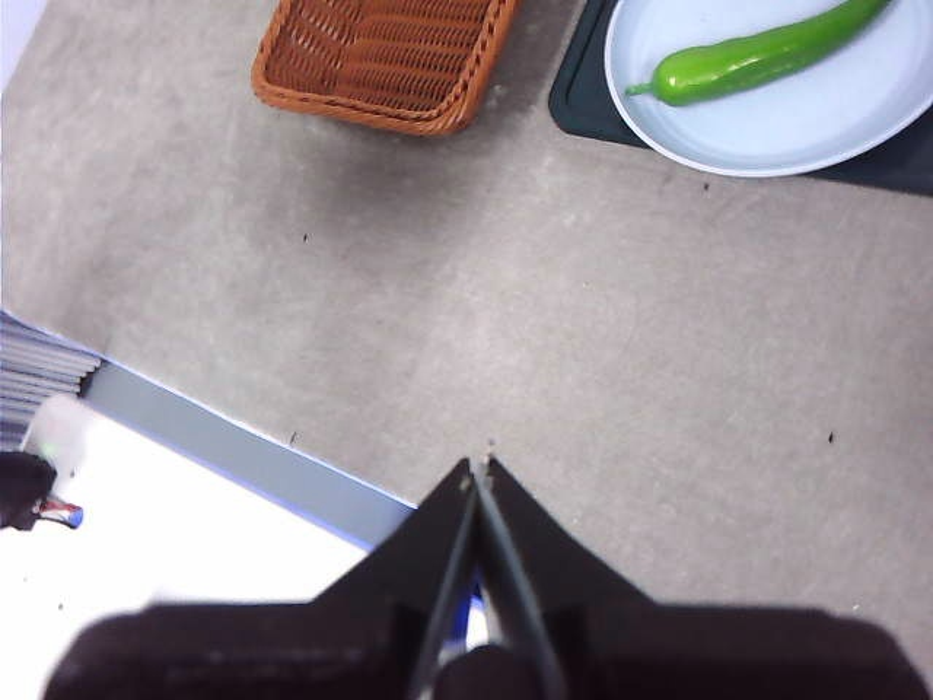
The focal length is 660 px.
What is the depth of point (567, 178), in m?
0.448
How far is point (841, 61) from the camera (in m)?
0.391
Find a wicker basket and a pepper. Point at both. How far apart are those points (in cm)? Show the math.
Wicker basket: at (384, 64), depth ≈ 52.2 cm
Pepper: at (739, 64), depth ≈ 38.7 cm
Offset across the image ≈ 23.5 cm
Depth offset = 52.2 − 38.7 = 13.5 cm
Straight-line distance = √(offset across the image² + depth offset²) = √(23.5² + 13.5²) = 27.1 cm
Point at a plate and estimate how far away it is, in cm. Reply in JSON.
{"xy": [811, 120], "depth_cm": 39.1}
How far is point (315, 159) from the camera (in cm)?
53.8
